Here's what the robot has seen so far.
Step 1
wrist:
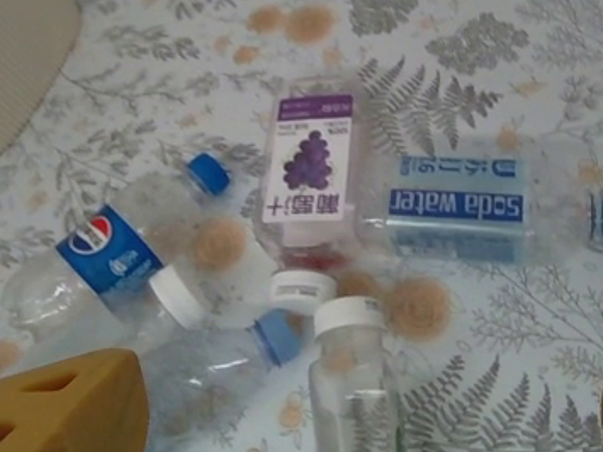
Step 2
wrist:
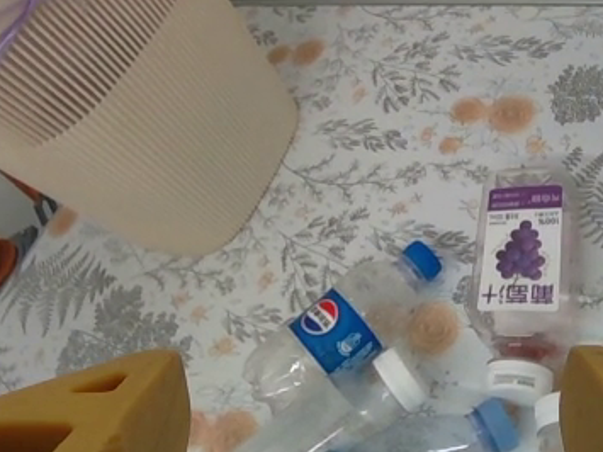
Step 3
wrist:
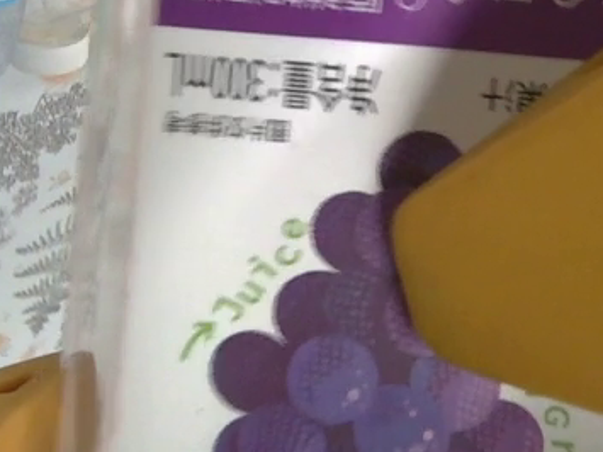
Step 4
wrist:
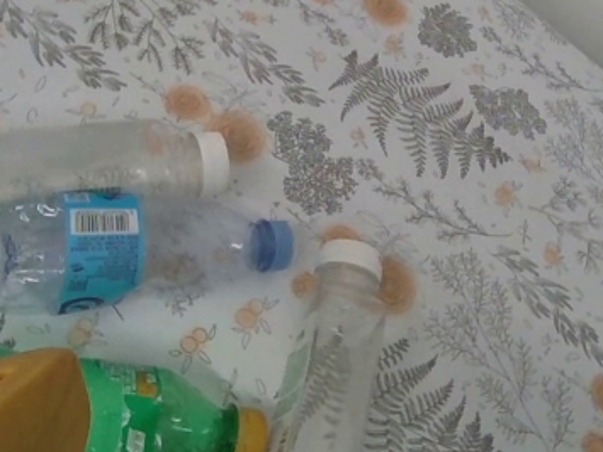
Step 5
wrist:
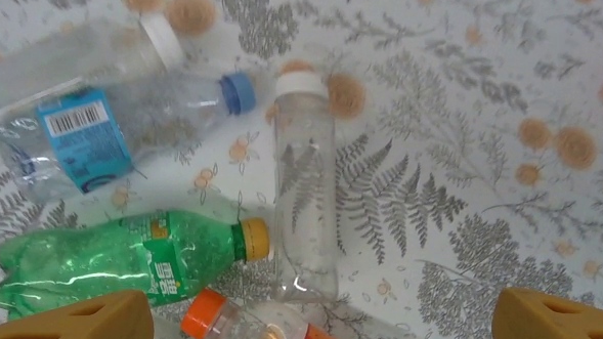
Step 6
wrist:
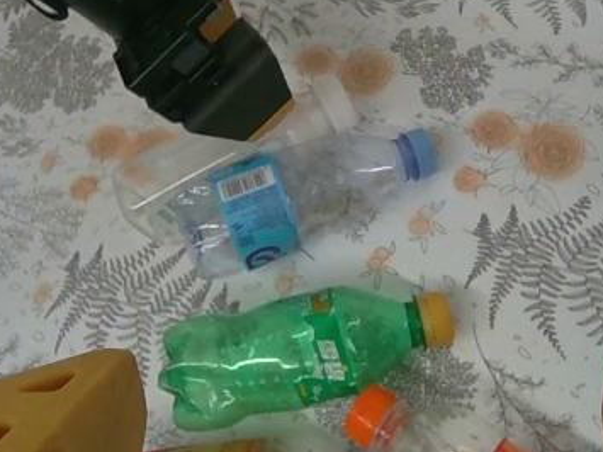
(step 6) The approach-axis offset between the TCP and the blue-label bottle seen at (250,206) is 25.6 cm.
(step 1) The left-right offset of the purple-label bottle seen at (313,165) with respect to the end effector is 3.7 cm left.
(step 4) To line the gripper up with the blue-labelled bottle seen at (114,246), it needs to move 12.8 cm left.
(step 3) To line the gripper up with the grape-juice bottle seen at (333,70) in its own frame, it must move 4.9 cm up.
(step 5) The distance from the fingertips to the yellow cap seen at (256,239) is 19.1 cm.
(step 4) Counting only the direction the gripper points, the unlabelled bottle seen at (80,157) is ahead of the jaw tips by 24.2 cm.
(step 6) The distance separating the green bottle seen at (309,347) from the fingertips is 27.2 cm.
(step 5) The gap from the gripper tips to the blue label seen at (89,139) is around 20.8 cm.
